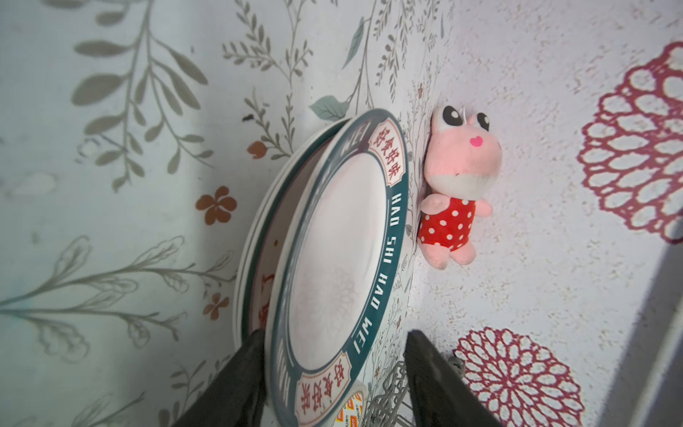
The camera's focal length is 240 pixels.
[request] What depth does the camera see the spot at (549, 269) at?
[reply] I'd say 338 mm.
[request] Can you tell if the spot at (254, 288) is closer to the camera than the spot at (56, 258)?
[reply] no
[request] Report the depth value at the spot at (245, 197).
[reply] 117 mm, roughly.
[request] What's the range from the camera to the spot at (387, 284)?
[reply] 219 mm from the camera.
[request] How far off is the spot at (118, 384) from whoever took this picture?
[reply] It's about 88 mm away.
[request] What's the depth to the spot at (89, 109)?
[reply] Estimated at 70 mm.
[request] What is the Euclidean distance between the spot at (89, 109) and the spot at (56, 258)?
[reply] They're about 42 mm apart.
